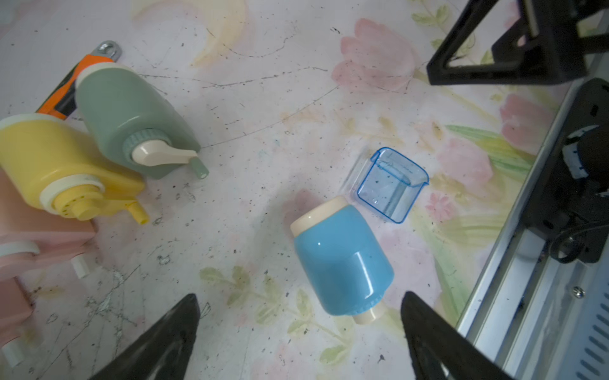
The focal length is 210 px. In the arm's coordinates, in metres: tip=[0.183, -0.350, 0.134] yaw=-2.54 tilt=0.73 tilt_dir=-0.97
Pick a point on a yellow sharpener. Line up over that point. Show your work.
Yellow sharpener: pixel (55, 165)
Where the gripper would land: (301, 271)
Offset right in the picture ≈ -0.177 m
Offset up in the picture ≈ 0.078 m
Picture right, in the arm's axes = (cos(yaw), sin(yaw)) = (cos(-2.54), sin(-2.54)) = (-0.824, -0.566)
Picture up, in the arm's axes = (-sin(yaw), cos(yaw)) = (0.566, -0.824)
Move = offset right · picture right + offset up · picture up = -0.177 · (-0.824, -0.566) + 0.078 · (0.566, -0.824) = (0.190, 0.036) m
Target = tip + move = (0.183, -0.350) + (0.190, 0.036) = (0.373, -0.314) m
Distance to move = √(0.190² + 0.036²) = 0.193 m
Lined up to begin with (within 0.02 m)? 0.193 ≥ 0.02, so no
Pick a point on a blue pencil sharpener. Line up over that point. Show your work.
Blue pencil sharpener: pixel (339, 263)
Where the gripper would land: (301, 271)
Offset right in the picture ≈ 0.025 m
Offset up in the picture ≈ 0.013 m
Picture right, in the arm's axes = (cos(yaw), sin(yaw)) = (cos(-2.54), sin(-2.54)) = (-0.824, -0.566)
Picture up, in the arm's axes = (-sin(yaw), cos(yaw)) = (0.566, -0.824)
Move = offset right · picture right + offset up · picture up = 0.025 · (-0.824, -0.566) + 0.013 · (0.566, -0.824) = (-0.013, -0.025) m
Target = tip + move = (0.183, -0.350) + (-0.013, -0.025) = (0.170, -0.375) m
Distance to move = √((-0.013)² + (-0.025)²) = 0.028 m
Lined up to begin with (within 0.02 m)? 0.028 ≥ 0.02, so no
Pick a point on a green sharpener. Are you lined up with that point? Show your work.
Green sharpener: pixel (132, 115)
Where the gripper would land: (301, 271)
Offset right in the picture ≈ -0.127 m
Offset up in the picture ≈ 0.114 m
Picture right, in the arm's axes = (cos(yaw), sin(yaw)) = (cos(-2.54), sin(-2.54)) = (-0.824, -0.566)
Picture up, in the arm's axes = (-sin(yaw), cos(yaw)) = (0.566, -0.824)
Move = offset right · picture right + offset up · picture up = -0.127 · (-0.824, -0.566) + 0.114 · (0.566, -0.824) = (0.169, -0.022) m
Target = tip + move = (0.183, -0.350) + (0.169, -0.022) = (0.352, -0.372) m
Distance to move = √(0.169² + (-0.022)²) = 0.170 m
Lined up (within 0.02 m)? 0.170 ≥ 0.02, so no
